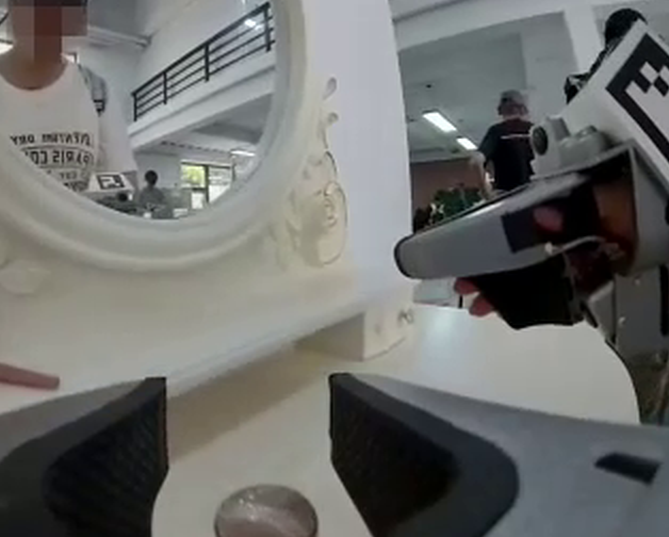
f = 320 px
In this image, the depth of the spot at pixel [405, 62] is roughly 2976 millimeters.
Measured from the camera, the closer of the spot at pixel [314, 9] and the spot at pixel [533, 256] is the spot at pixel [533, 256].
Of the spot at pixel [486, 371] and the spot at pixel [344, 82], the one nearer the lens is the spot at pixel [486, 371].
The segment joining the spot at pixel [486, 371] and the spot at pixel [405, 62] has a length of 3455 millimeters.
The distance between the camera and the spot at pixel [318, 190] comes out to 485 millimeters.
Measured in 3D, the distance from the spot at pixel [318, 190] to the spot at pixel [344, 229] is 91 millimeters.
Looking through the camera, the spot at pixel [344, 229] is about 547 millimeters away.
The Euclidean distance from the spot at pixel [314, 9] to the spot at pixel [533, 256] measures 537 millimeters.
